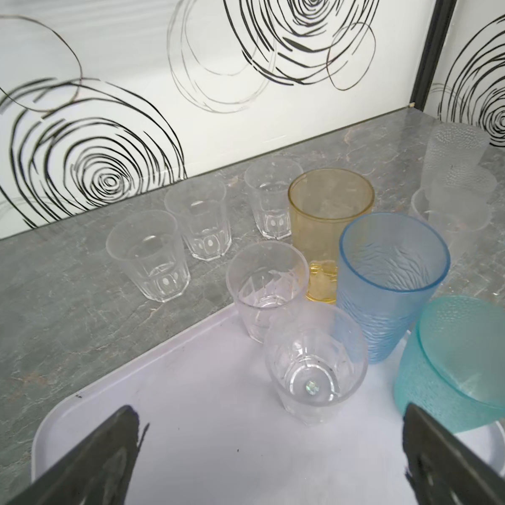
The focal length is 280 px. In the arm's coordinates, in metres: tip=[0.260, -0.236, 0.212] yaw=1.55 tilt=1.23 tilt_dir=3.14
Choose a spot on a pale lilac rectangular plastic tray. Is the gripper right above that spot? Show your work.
Pale lilac rectangular plastic tray: pixel (203, 415)
Where the gripper would land: (281, 496)
Offset right in the image ≈ -0.078 m
Offset up in the image ≈ 0.060 m
Image right, in the arm's axes = (cos(yaw), sin(yaw)) = (cos(1.55), sin(1.55)) = (0.021, 1.000)
Image up, in the arm's axes = (-sin(yaw), cos(yaw)) = (-1.000, 0.021)
Move = offset right · image right + offset up · image up = -0.078 · (0.021, 1.000) + 0.060 · (-1.000, 0.021) = (-0.062, -0.077) m
Goal = tip + move = (0.260, -0.236) + (-0.062, -0.077) = (0.198, -0.313) m
Distance to move = √((-0.062)² + (-0.077)²) = 0.099 m
Lined up (within 0.02 m)? 0.099 ≥ 0.02, so no
